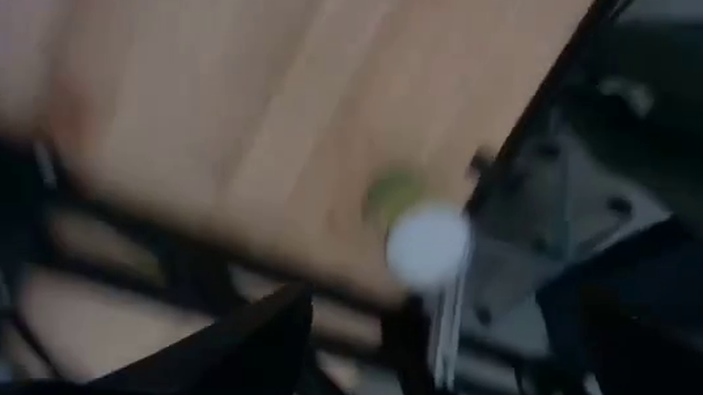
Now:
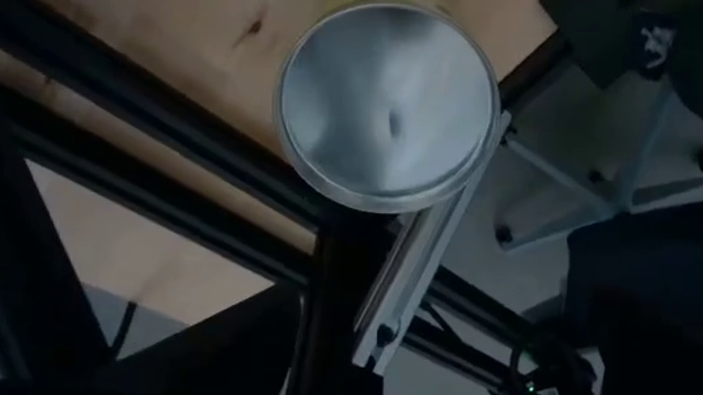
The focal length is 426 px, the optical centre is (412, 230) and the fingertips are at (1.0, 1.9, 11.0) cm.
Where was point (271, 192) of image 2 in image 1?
[349, 302]
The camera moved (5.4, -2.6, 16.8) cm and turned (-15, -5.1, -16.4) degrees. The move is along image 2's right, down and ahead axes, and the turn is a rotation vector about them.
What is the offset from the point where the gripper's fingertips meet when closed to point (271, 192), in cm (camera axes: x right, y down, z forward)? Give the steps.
Same point in image 1: (349, 302)
Lens distortion: small
Without the rotation = (349, 302) rotated by (15, 5.1, 16.4) degrees = (386, 176)
Shift in x = 386 − 271 = 115 px
Pixels from centre = 386 − 412 = -26 px
Depth = (focal length × move right − pixels from centre × move ahead) ÷ shift = (426 × 5.4 − (-26) × 16.8) ÷ 115 = (2300.4 − (-436.8)) ÷ 115 = 2737.2 ÷ 115 = 23.8 cm
Right of the camera = (x − centre x) × depth ÷ focal length = (271 − 412) × 23.8 ÷ 426 = -7.9 cm
Down from the camera = (y − centre y) × depth ÷ focal length = (192 − 230) × 23.8 ÷ 426 = -2.1 cm
From the fingertips = (right, down, depth) − fingertips = (-7.9, -2.1, 23.8) − (1.0, 1.9, 11.0) = (-8.9, -4.0, 12.8) cm
Between the fingers? no
